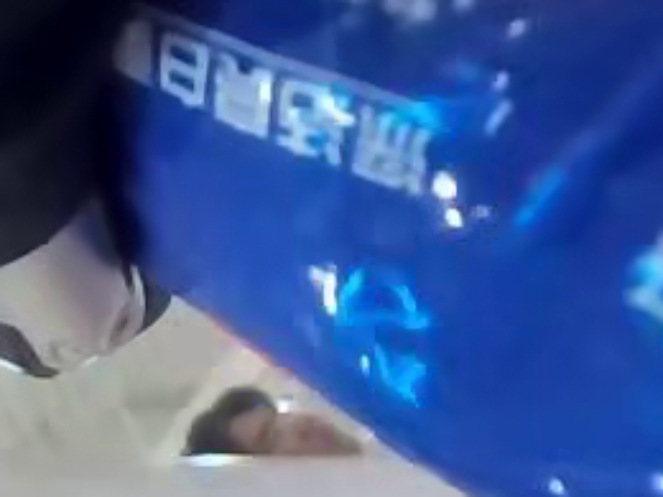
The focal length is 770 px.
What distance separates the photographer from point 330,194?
0.225ft

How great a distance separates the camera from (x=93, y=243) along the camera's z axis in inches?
3.25

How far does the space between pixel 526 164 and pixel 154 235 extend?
4.1 centimetres

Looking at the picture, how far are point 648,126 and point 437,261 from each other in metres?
0.018

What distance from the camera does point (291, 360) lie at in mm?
82

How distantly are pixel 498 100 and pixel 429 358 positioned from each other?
0.88 inches

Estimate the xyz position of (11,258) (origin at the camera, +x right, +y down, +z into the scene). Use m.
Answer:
(-0.033, 0.001, 0.076)

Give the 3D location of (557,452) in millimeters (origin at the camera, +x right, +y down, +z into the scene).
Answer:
(17, 16, 64)

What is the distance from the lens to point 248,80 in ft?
0.226

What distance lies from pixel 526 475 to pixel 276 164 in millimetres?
33

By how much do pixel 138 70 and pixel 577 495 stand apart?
0.053 meters

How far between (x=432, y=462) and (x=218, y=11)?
4.6cm

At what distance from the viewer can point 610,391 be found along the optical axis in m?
0.061

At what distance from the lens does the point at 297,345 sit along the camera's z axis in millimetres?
79

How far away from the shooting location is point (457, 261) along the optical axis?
64 mm

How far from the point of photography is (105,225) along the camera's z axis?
0.084 meters

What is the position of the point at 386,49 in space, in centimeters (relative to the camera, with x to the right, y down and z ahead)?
(0.4, -1.6, 6.3)

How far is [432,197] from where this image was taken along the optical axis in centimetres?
6.4
